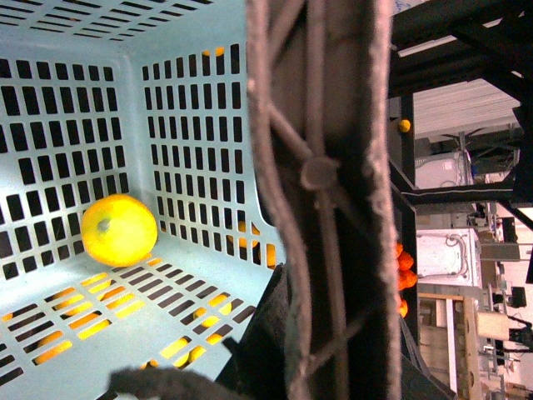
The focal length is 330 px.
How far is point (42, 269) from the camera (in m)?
0.292
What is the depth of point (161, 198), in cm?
34.7
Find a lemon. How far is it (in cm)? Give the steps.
Pixel: (118, 229)
Opposite edges: (105, 197), (131, 265)
Apparent size = √((131 − 105)² + (265 − 197)²) = 73 px
Physical size ≈ 6.7 cm
Depth = focal length × physical size ÷ apparent size = 330 × 6.7 ÷ 73 = 30.3 cm
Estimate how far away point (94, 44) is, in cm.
28.1
